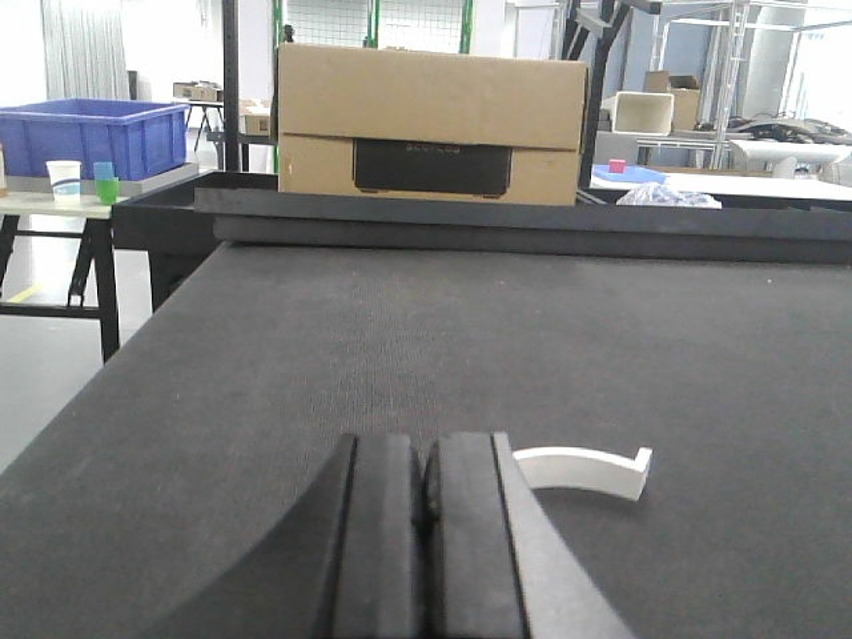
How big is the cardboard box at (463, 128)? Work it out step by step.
Real size ≈ 45.4 cm
Opposite edges: (278, 117), (579, 135)
Size in pixels = √((579 − 278)² + (135 − 117)²) = 302 px
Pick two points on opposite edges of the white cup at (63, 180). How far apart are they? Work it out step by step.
Real size ≈ 8.7 cm
Opposite edges: (63, 160), (63, 201)
Size in pixels = 201 − 160 = 41 px
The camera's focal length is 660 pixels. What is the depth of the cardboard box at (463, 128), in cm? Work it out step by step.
Depth = focal length × real size ÷ size in pixels = 660 × 45.4 ÷ 302 = 99.2 cm
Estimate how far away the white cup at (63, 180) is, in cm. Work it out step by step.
Depth = focal length × real size ÷ size in pixels = 660 × 8.7 ÷ 41 = 140.0 cm
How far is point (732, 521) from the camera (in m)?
0.396
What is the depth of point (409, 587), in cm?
7.7
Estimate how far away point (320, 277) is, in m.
0.843
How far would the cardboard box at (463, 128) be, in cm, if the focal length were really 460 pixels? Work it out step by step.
Depth = focal length × real size ÷ size in pixels = 460 × 45.4 ÷ 302 = 69.2 cm
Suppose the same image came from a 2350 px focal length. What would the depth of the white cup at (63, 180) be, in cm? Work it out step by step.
Depth = focal length × real size ÷ size in pixels = 2350 × 8.7 ÷ 41 = 498.7 cm
